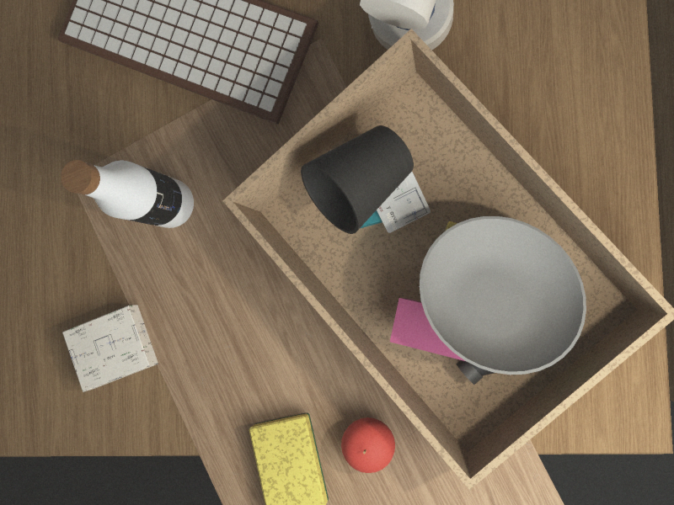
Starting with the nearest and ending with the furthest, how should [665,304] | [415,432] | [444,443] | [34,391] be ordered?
[665,304]
[444,443]
[415,432]
[34,391]

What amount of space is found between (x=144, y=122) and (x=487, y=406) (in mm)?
531

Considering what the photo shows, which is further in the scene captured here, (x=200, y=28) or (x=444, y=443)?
(x=200, y=28)

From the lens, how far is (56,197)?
935 mm

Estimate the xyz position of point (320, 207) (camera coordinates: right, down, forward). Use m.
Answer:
(-0.018, -0.048, 0.800)

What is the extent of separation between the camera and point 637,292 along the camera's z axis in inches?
29.56

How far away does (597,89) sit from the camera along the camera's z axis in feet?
2.76

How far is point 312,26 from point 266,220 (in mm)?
234

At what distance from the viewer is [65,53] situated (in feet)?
3.09

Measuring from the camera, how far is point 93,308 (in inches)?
36.29

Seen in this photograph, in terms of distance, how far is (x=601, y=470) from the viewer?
1.49m

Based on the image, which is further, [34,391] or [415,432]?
[34,391]

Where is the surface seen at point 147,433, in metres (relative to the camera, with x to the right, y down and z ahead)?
(-0.228, 0.218, 0.905)

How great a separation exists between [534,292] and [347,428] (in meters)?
0.25

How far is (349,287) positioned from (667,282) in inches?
24.56

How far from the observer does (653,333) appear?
70.7cm

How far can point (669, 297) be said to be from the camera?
1208mm

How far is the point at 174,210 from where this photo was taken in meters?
0.85

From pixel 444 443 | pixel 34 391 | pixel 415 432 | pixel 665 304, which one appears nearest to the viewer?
pixel 665 304

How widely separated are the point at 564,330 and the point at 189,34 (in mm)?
548

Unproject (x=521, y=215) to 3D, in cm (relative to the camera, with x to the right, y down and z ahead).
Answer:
(20.7, -4.2, 84.5)

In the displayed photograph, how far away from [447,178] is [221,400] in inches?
14.67
